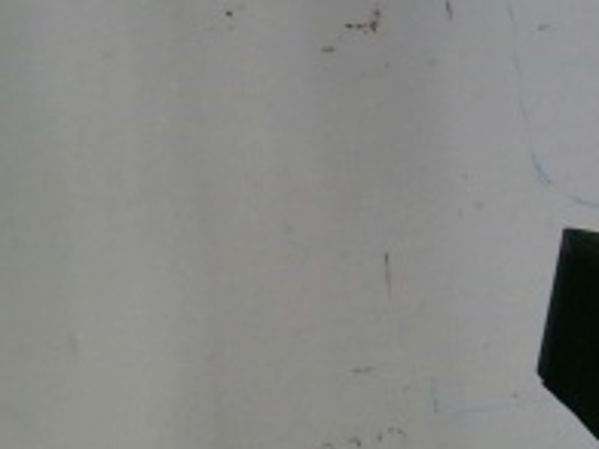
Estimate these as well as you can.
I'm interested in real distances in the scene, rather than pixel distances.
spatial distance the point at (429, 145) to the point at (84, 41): 142 millimetres
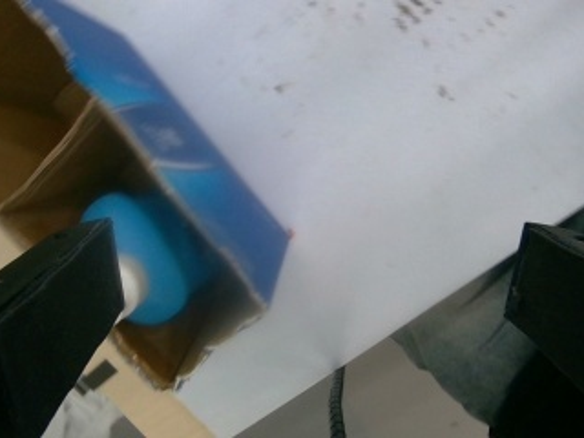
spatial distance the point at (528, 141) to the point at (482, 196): 60 millimetres
